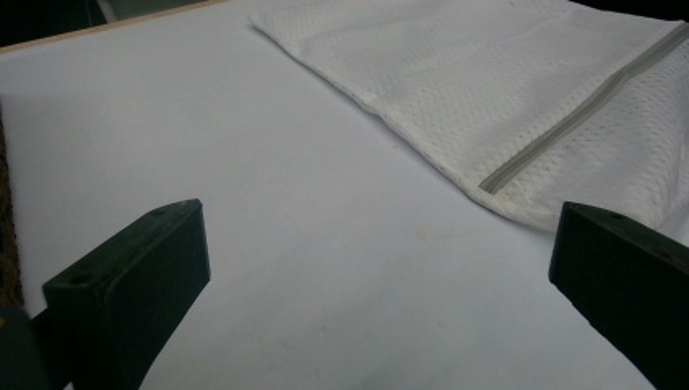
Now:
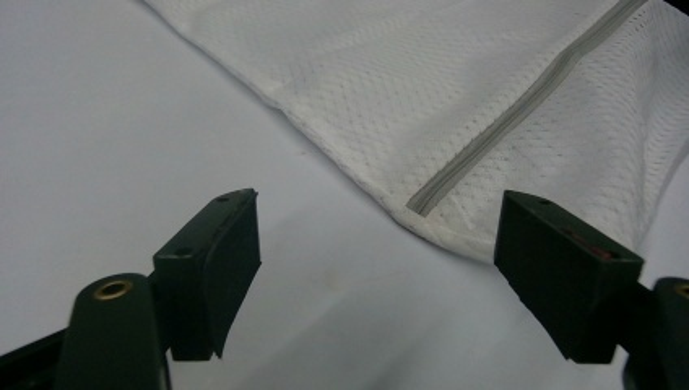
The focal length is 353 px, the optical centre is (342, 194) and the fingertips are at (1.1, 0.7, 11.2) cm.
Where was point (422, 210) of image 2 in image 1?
[491, 190]
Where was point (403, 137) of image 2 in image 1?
[475, 138]
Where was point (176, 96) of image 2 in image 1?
[294, 103]
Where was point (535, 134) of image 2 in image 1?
[586, 137]
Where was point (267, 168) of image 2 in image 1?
[368, 156]
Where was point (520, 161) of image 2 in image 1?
[572, 157]
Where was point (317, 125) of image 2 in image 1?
[407, 126]
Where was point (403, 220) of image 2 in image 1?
[476, 197]
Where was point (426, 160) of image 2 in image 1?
[494, 154]
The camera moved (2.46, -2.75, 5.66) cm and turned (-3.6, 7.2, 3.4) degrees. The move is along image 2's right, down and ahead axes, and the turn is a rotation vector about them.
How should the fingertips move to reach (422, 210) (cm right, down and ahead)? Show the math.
Same point in image 1: (491, 190)
Lens distortion: small
With the camera's turn undone = (491, 190) rotated by (3.6, -7.2, -3.4) degrees = (440, 161)
Parallax in y = 161 − 210 = -49 px
Pixels from centre = 161 − 194 = -33 px
Depth = (focal length × move down − pixels from centre × move ahead) ÷ parallax = (353 × (-2.75) − (-33) × 5.66) ÷ (-49) = (-970.75 − (-186.78)) ÷ (-49) = -783.97 ÷ (-49) = 16.0 cm
Right of the camera = (x − centre x) × depth ÷ focal length = (422 − 342) × 16.0 ÷ 353 = 3.6 cm
Down from the camera = (y − centre y) × depth ÷ focal length = (210 − 194) × 16.0 ÷ 353 = 0.7 cm
From the fingertips = (right, down, depth) − fingertips = (3.6, 0.7, 16.0) − (1.1, 0.7, 11.2) = (2.5, 0.0, 4.8) cm
Between the fingers? no
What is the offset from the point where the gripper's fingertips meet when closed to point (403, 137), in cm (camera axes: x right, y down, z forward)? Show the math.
Same point in image 1: (475, 138)
Lens distortion: small
With the camera's turn undone = (475, 138) rotated by (3.6, -7.2, -3.4) degrees = (424, 111)
Parallax in y = 111 − 137 = -26 px
Pixels from centre = 111 − 194 = -83 px
Depth = (focal length × move down − pixels from centre × move ahead) ÷ parallax = (353 × (-2.75) − (-83) × 5.66) ÷ (-26) = (-970.75 − (-469.78)) ÷ (-26) = -500.97 ÷ (-26) = 19.3 cm
Right of the camera = (x − centre x) × depth ÷ focal length = (403 − 342) × 19.3 ÷ 353 = 3.3 cm
Down from the camera = (y − centre y) × depth ÷ focal length = (137 − 194) × 19.3 ÷ 353 = -3.1 cm
From the fingertips = (right, down, depth) − fingertips = (3.3, -3.1, 19.3) − (1.1, 0.7, 11.2) = (2.2, -3.8, 8.1) cm
Between the fingers? no
